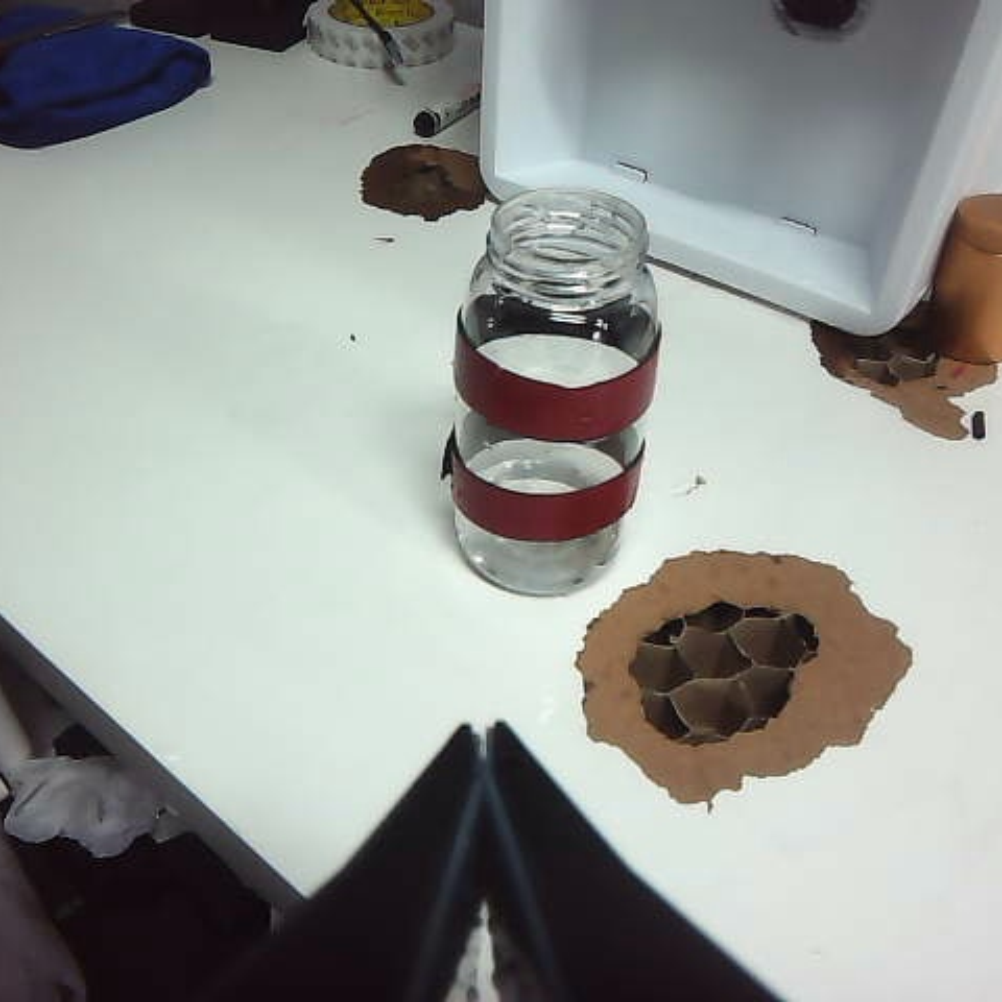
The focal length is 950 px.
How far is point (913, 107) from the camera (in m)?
0.426
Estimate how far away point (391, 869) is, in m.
0.075
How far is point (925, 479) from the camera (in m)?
0.393
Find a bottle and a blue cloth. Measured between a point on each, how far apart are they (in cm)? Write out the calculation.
Bottle: pixel (558, 322), depth ≈ 26.9 cm
Blue cloth: pixel (84, 82), depth ≈ 63.0 cm
Offset in the image plane ≈ 35.7 cm
Depth offset = 63.0 - 26.9 = 36.1 cm
Distance = √(offset in the image plane² + depth offset²) = √(35.7² + 36.1²) = 50.8 cm
